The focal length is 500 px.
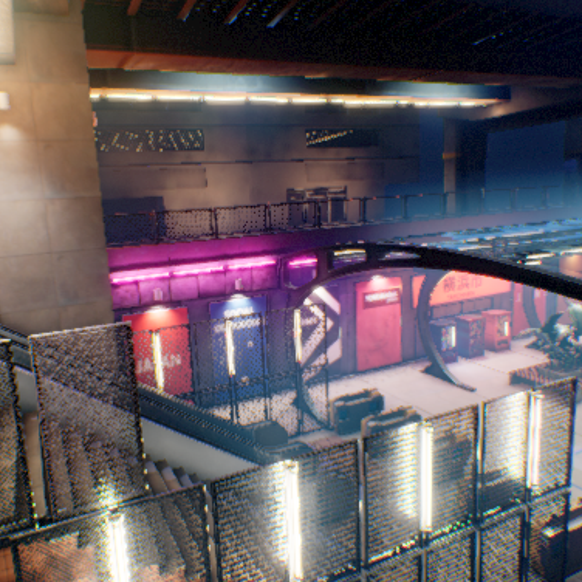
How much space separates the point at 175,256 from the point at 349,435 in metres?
9.42

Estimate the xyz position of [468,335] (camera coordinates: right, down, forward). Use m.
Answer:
(8.77, 2.21, 26.21)

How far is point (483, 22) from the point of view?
21.3 metres

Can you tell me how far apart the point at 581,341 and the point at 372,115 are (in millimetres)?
28080

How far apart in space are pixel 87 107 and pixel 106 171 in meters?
25.3

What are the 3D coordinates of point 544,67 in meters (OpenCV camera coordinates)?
(12.59, -11.34, 26.49)

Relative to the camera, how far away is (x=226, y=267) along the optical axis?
19955mm

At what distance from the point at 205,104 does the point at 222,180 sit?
6.17 m

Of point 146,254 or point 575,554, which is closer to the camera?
point 575,554

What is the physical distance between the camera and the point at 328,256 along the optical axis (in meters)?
17.5

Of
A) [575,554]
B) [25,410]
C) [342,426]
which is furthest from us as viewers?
[342,426]

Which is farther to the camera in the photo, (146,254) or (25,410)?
(146,254)

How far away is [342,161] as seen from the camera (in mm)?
46737

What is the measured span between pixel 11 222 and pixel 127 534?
960 centimetres

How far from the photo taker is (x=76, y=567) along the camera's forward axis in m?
6.32

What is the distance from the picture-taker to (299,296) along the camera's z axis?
19.6 m

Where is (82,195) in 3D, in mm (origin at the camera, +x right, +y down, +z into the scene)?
(-5876, -2677, 13294)

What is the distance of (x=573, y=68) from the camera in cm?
2758

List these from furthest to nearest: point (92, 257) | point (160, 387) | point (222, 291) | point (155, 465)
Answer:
point (222, 291)
point (160, 387)
point (92, 257)
point (155, 465)

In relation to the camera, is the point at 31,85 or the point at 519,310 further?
the point at 519,310

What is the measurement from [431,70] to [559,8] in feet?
16.9

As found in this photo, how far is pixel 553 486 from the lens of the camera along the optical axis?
10.7 m

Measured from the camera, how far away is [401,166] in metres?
50.1
